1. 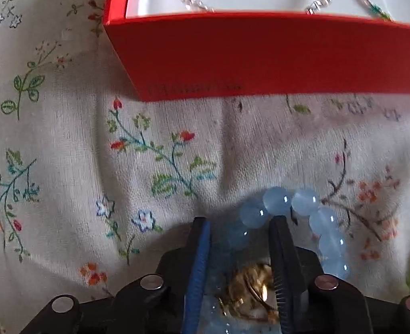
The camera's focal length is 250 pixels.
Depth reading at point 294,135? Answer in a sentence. As far as I can tell, point 294,135 is 12.1 cm from the camera.
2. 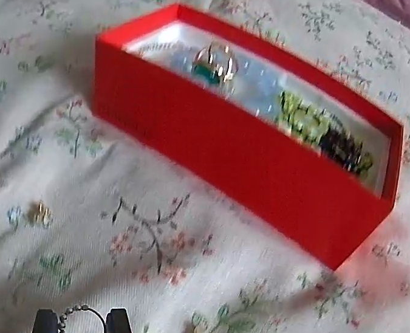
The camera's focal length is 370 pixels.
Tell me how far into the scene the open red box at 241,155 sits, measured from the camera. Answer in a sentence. The open red box at 241,155 sits 19.6 cm from the camera.
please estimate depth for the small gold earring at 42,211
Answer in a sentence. The range from the camera to the small gold earring at 42,211 is 17.6 cm.
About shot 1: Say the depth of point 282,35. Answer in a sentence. The distance from the camera to point 282,35 comes out to 8.2 cm.
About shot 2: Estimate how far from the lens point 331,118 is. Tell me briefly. The camera is separated from point 331,118 by 23.5 cm.
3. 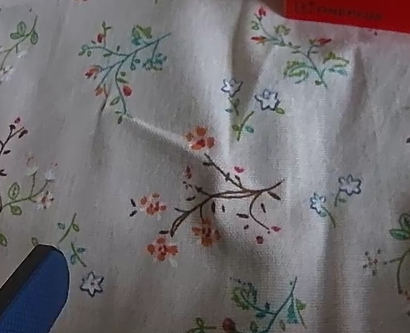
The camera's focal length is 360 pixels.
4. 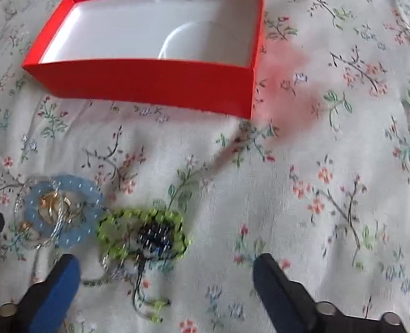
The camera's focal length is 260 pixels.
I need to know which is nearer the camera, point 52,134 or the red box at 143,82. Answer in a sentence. Of the two, point 52,134 and the red box at 143,82, the one nearest the camera is the red box at 143,82.
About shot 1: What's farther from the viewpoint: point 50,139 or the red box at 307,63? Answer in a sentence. Between point 50,139 and the red box at 307,63, the one lying at greater depth is point 50,139.
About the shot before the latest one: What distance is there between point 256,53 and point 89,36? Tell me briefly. The straight-line distance between point 256,53 and point 89,36 is 8.6 cm.
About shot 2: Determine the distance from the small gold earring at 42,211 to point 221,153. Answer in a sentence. The real-world distance between the small gold earring at 42,211 and point 221,153 is approximately 10.0 cm.
